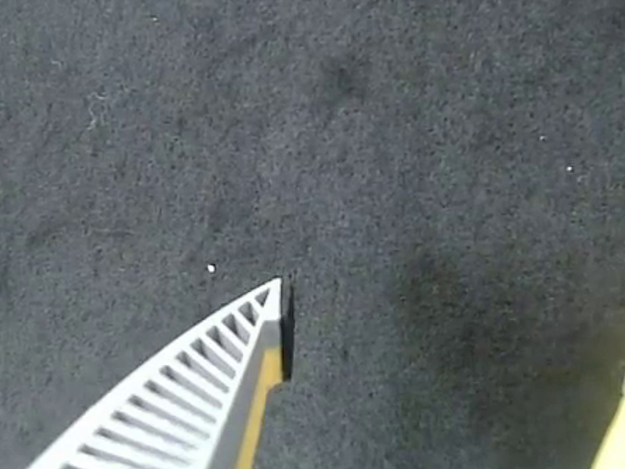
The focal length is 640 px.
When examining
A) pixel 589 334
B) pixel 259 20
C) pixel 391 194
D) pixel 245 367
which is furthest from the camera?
pixel 259 20

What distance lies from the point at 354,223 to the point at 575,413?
0.212 feet

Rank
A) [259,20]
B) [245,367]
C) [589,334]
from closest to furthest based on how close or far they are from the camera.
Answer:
[245,367] < [589,334] < [259,20]

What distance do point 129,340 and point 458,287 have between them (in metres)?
0.09

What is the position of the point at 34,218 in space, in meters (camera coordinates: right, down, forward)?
(-0.085, -0.005, 0.196)

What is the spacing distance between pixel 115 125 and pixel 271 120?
0.05m

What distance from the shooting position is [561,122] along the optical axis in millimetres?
147

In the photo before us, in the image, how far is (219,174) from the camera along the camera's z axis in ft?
0.58

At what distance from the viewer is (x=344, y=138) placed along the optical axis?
0.543 feet

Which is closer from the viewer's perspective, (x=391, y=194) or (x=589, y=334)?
(x=589, y=334)

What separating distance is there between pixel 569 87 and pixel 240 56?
8.9 cm

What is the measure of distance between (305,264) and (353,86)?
0.05 meters

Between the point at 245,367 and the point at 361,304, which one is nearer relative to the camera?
the point at 245,367

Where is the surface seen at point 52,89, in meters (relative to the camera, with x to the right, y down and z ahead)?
(-0.083, -0.046, 0.202)

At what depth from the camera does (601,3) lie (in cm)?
14.9

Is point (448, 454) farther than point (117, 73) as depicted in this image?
No

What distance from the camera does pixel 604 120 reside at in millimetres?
144

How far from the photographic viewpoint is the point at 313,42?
173mm

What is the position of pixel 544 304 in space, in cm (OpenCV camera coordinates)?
(5.1, 1.5, 14.3)

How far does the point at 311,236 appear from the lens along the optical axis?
0.16 metres

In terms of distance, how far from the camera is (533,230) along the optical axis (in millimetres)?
146

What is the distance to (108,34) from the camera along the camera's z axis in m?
0.20

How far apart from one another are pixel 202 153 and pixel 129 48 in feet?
0.15
